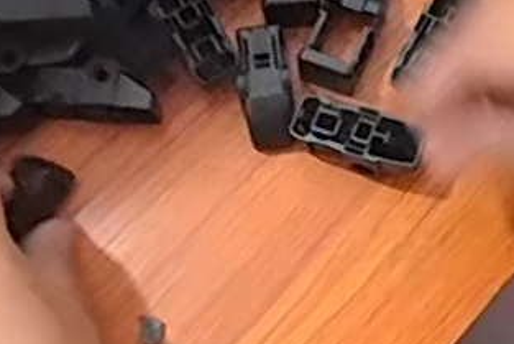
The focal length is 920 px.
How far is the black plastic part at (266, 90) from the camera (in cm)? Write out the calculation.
Edges: (256, 26), (274, 153)
Real size ≈ 4.6 cm
Size in pixels = sqrt((274 - 256)^2 + (153 - 26)^2) = 128 px
Distance = focal length * real size / size in pixels = 920 * 4.6 / 128 = 33.1 cm
